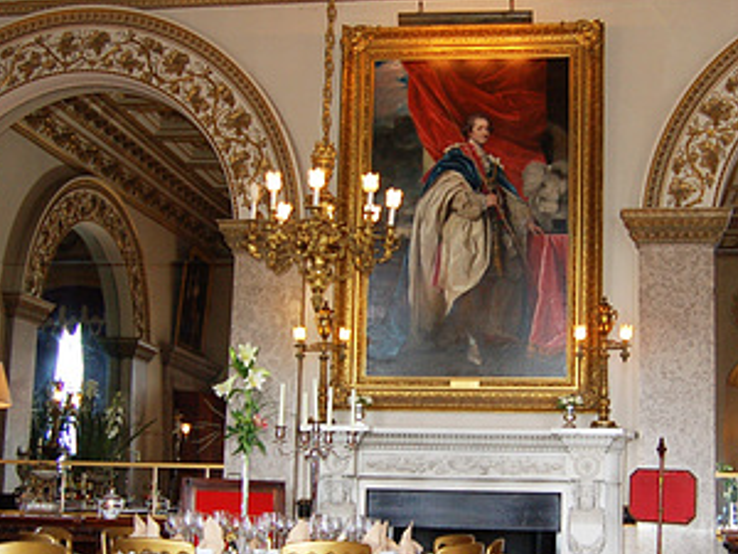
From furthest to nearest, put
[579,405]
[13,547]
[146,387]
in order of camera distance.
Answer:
[146,387] > [579,405] > [13,547]

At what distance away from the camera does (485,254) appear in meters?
9.09

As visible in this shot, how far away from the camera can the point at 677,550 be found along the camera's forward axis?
8.55m

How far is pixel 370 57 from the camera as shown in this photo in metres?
9.49

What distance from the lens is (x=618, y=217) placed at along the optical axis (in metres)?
9.04

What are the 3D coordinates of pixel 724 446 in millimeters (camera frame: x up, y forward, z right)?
(-2087, 15967, 4374)

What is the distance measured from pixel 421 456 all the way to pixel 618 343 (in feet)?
5.01

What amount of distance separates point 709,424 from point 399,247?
2445 mm

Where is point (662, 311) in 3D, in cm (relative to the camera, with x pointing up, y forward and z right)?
(-23, 880, 198)

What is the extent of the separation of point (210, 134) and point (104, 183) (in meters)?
5.06

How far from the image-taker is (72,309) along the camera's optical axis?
1474 cm

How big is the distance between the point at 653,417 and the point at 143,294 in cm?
795

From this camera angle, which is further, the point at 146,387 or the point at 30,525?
the point at 146,387

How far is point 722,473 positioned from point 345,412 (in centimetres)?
260

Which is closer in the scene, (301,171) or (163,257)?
(301,171)

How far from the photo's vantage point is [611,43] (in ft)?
30.4

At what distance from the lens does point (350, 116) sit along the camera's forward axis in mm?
9457

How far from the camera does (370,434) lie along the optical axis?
29.2ft

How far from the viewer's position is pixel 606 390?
8.74 metres

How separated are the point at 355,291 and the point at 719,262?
8.50 metres

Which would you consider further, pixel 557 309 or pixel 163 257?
pixel 163 257

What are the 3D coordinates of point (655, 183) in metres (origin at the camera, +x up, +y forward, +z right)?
(0.64, 8.99, 1.96)

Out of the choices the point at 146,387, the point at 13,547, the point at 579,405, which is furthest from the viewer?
the point at 146,387
